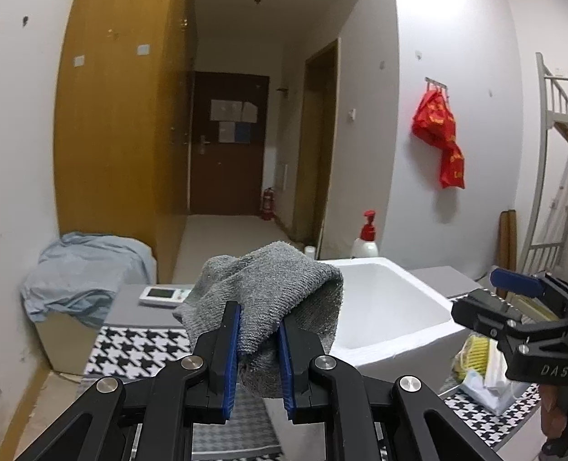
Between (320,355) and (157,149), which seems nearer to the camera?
(320,355)

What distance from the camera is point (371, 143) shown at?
167.2cm

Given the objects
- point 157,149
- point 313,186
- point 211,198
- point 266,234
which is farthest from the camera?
point 211,198

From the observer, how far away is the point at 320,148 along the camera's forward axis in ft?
9.378

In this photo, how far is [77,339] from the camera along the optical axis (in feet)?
2.821

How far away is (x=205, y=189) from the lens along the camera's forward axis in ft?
12.486

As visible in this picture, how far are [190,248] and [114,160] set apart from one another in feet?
5.326

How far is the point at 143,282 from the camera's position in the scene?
119.3 cm

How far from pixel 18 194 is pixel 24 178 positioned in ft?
0.279

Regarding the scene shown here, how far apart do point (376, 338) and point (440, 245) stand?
1.710 m

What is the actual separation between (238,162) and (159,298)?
3555 mm

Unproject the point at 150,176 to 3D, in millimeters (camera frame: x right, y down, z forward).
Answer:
(-652, -274, 1251)

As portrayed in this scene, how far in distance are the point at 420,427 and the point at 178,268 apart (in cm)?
239.6

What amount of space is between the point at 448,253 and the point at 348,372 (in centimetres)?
209.8

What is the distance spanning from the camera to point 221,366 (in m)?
0.070

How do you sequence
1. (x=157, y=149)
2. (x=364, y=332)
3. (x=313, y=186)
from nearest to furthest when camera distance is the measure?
(x=364, y=332) < (x=157, y=149) < (x=313, y=186)

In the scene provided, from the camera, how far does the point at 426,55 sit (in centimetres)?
131.1

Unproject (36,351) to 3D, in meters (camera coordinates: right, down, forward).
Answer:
(-1.117, 0.558, 0.808)

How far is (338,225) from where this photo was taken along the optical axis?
2137 mm

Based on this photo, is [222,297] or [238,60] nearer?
[222,297]

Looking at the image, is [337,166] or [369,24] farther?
[337,166]

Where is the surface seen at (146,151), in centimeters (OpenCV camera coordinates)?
(-66.1, -39.4, 120.7)

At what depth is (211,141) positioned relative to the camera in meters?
3.634
